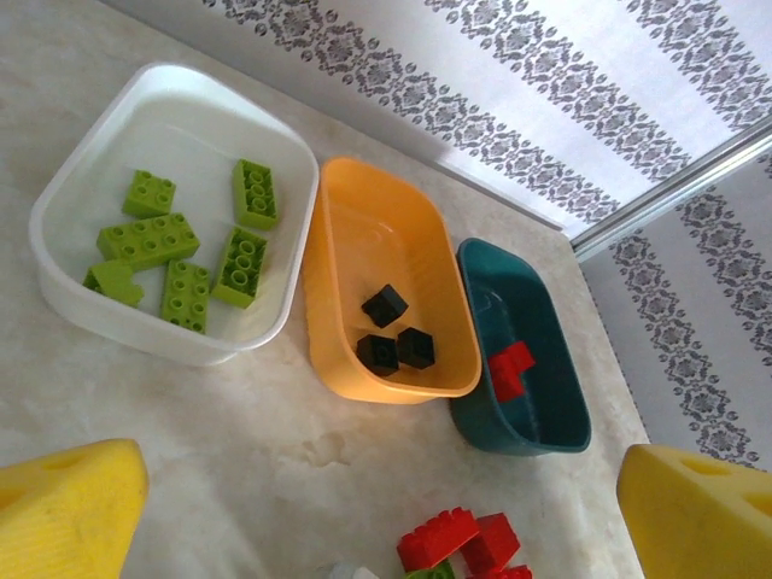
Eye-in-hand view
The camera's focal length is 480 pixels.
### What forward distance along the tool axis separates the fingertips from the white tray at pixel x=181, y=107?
The gripper's remaining advance to be level with the white tray at pixel x=181, y=107 is 0.372 metres.

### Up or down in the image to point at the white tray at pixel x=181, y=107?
For the fingers to point right at the white tray at pixel x=181, y=107, the wrist-cam view says move up.

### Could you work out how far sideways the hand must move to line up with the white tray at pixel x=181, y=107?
Relative to the jaws, the side-to-side position of the white tray at pixel x=181, y=107 is 0.176 metres to the left.

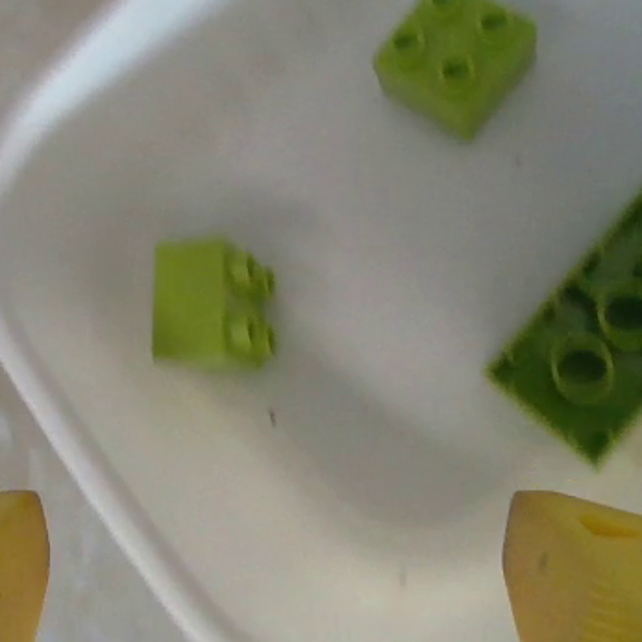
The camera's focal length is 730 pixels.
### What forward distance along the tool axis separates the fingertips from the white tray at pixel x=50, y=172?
The gripper's remaining advance to be level with the white tray at pixel x=50, y=172 is 0.107 metres.

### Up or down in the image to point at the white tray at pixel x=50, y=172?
For the fingers to point right at the white tray at pixel x=50, y=172, the wrist-cam view says move up.

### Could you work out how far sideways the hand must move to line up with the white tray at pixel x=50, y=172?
Relative to the jaws, the side-to-side position of the white tray at pixel x=50, y=172 is 0.056 metres to the left.

